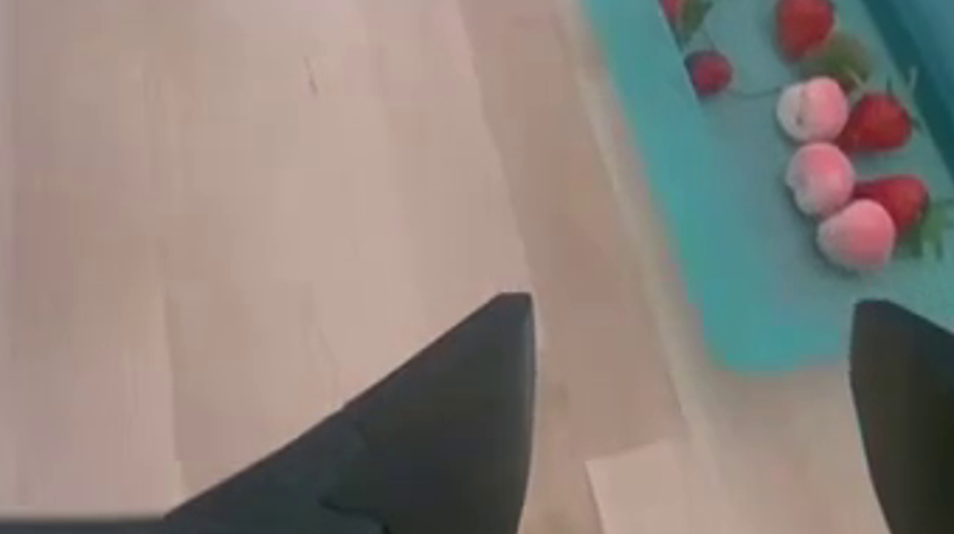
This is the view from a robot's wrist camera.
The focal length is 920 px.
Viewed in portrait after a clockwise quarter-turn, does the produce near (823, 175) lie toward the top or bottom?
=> bottom
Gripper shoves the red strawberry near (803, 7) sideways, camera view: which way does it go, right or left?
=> right
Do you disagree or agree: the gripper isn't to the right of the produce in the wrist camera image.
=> agree
